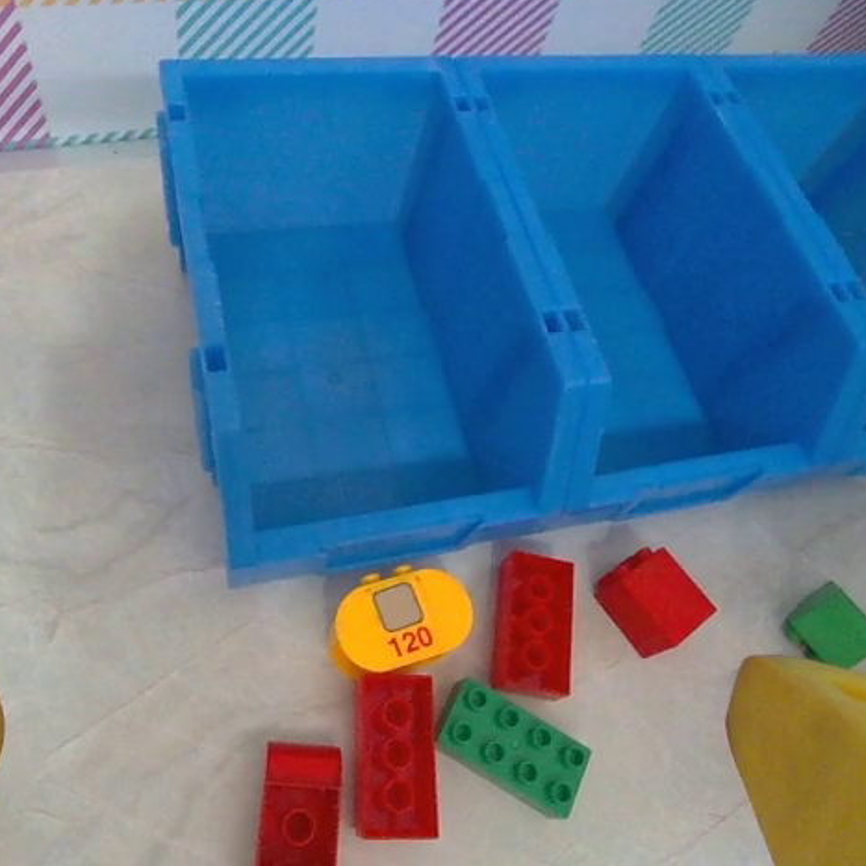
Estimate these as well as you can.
Bucketing x into two bins where bin 0 is the left half, which does the red lego at (649, 596) fall in, column 1 or column 0?
column 1
If a sheet slid horizontally across the camera's lens and covered the green lego at (501, 740) before the red lego at (649, 596), which side did it come in from, left or right?
left
